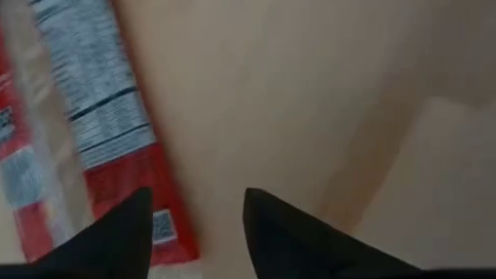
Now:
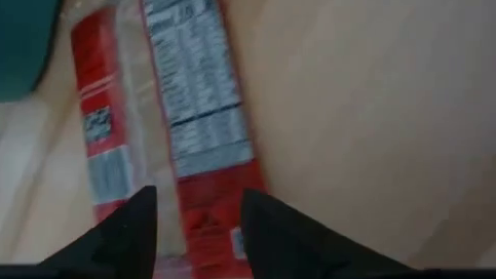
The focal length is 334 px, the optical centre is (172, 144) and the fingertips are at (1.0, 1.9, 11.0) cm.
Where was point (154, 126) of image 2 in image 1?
[56, 121]
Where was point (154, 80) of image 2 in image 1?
[49, 73]
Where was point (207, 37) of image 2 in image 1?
[95, 21]
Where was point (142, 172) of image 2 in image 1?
[50, 170]
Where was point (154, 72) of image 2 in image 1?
[47, 64]
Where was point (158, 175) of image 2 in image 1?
[66, 171]
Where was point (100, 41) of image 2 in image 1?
out of view
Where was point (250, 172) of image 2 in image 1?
[154, 156]
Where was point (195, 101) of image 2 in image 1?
[91, 89]
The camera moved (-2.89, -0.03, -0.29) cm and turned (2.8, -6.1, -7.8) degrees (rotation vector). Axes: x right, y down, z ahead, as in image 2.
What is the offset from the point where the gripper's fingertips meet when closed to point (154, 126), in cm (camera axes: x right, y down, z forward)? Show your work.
Match in image 1: (56, 121)
Lens distortion: small
Without the rotation = (56, 121) rotated by (-2.8, 6.1, 7.8) degrees = (98, 125)
Shift in x = 98 − 154 = -56 px
Pixels from centre = 98 − 172 = -74 px
Depth = (focal length × move right − pixels from centre × move ahead) ÷ shift = (334 × (-2.89) − (-74) × (-0.29)) ÷ (-56) = (-965.26 − 21.46) ÷ (-56) = -986.72 ÷ (-56) = 17.6 cm
Right of the camera = (x − centre x) × depth ÷ focal length = (154 − 172) × 17.6 ÷ 334 = -0.9 cm
Down from the camera = (y − centre y) × depth ÷ focal length = (126 − 144) × 17.6 ÷ 334 = -0.9 cm
From the fingertips = (right, down, depth) − fingertips = (-0.9, -0.9, 17.6) − (1.0, 1.9, 11.0) = (-1.9, -2.8, 6.6) cm
Would closing now pinch that exact spot? no
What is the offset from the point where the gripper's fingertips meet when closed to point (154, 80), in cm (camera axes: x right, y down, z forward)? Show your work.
Match in image 1: (49, 73)
Lens distortion: small
Without the rotation = (49, 73) rotated by (-2.8, 6.1, 7.8) degrees = (98, 79)
Shift in x = 98 − 154 = -56 px
Pixels from centre = 98 − 172 = -74 px
Depth = (focal length × move right − pixels from centre × move ahead) ÷ shift = (334 × (-2.89) − (-74) × (-0.29)) ÷ (-56) = (-965.26 − 21.46) ÷ (-56) = -986.72 ÷ (-56) = 17.6 cm
Right of the camera = (x − centre x) × depth ÷ focal length = (154 − 172) × 17.6 ÷ 334 = -0.9 cm
Down from the camera = (y − centre y) × depth ÷ focal length = (80 − 144) × 17.6 ÷ 334 = -3.4 cm
From the fingertips = (right, down, depth) − fingertips = (-0.9, -3.4, 17.6) − (1.0, 1.9, 11.0) = (-1.9, -5.3, 6.6) cm
Would closing now pinch that exact spot? no
